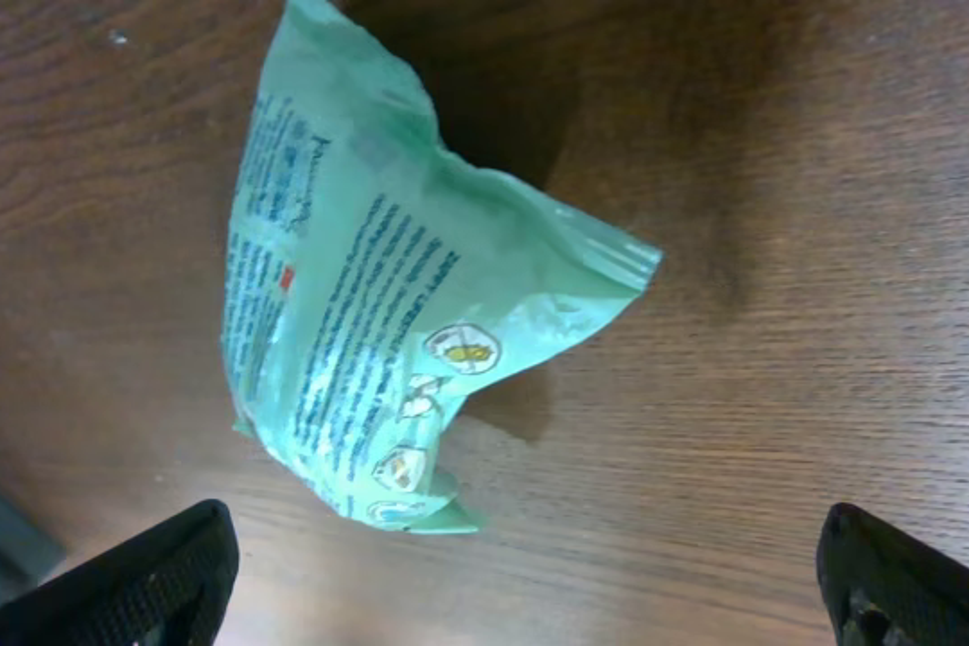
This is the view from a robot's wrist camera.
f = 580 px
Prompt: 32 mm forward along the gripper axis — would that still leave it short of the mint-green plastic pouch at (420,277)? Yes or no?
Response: no

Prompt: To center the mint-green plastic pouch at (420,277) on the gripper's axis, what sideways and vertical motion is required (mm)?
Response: 16 to the left / 39 up

